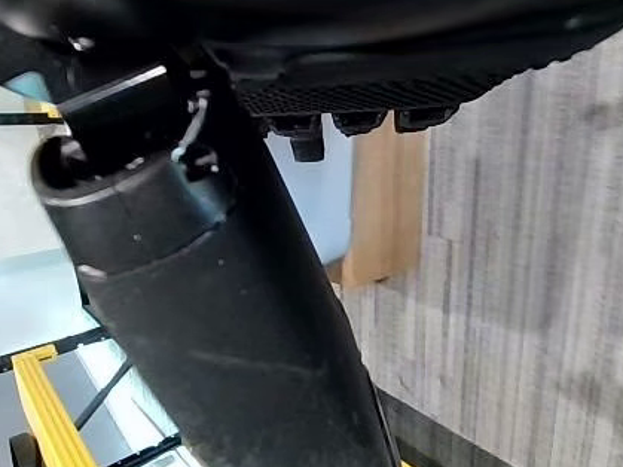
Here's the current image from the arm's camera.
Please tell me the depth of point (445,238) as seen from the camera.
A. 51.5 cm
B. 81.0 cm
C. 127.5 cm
B. 81.0 cm

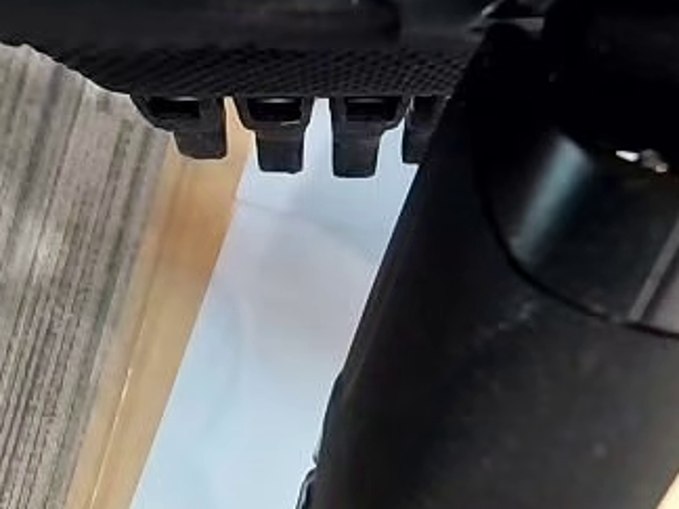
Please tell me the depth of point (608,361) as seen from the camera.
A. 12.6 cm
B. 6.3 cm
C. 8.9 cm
B. 6.3 cm

